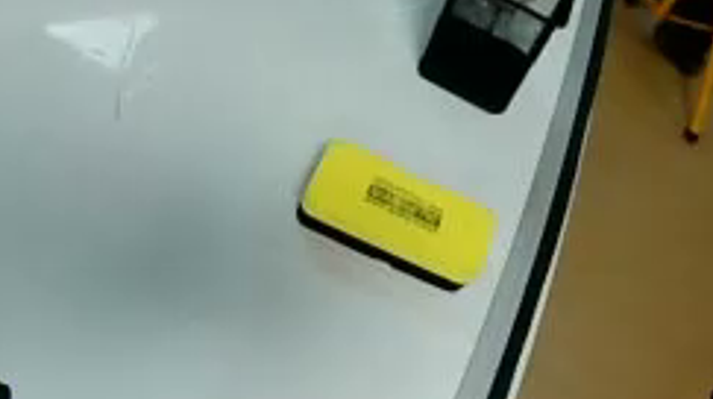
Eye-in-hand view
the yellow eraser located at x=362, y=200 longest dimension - 11 centimeters
